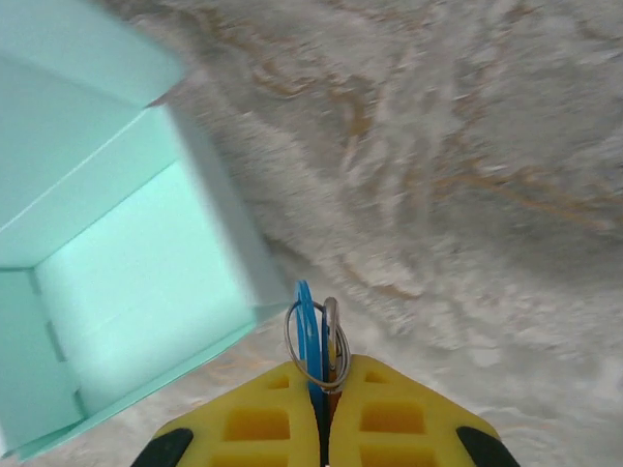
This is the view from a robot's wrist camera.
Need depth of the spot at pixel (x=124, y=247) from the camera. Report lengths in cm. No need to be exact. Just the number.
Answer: 23
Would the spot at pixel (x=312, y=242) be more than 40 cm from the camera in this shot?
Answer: no
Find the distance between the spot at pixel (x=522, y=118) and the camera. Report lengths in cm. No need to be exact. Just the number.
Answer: 17
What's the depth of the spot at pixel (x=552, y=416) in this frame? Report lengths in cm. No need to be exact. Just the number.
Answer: 16
